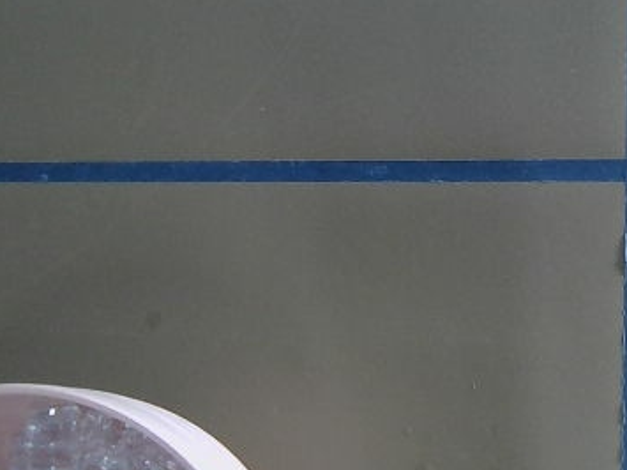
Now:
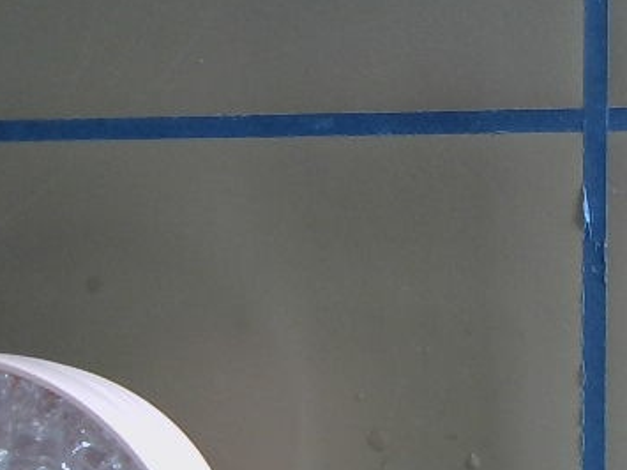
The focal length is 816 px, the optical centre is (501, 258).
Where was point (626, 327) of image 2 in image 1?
out of view
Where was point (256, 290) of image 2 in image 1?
[311, 327]
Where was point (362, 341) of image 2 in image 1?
[411, 378]
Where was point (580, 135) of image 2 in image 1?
[622, 184]
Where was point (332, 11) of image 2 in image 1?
[388, 64]
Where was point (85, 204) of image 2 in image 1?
[148, 242]
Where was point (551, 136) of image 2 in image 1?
[595, 186]
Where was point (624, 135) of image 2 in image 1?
out of view
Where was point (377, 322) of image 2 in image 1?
[425, 360]
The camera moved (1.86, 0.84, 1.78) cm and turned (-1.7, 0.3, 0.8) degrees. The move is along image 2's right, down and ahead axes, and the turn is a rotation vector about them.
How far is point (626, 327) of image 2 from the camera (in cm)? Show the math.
Match in image 1: out of view, so can't triangulate
Estimated depth ≈ 35.5 cm
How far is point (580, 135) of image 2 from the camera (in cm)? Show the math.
Match in image 1: (622, 184)
Lens distortion: small
With the camera's turn undone = (622, 184) rotated by (1.7, -0.3, -0.8) degrees = (617, 158)
Shift in x = 617 - 580 = 37 px
Pixels from centre = 617 - 501 = 116 px
Depth = (focal length * move right - pixels from centre * move ahead) / shift = (816 * 1.86 - 116 * 1.78) / 37 = (1517.76 - 206.48) / 37 = 1311.28 / 37 = 35.4 cm
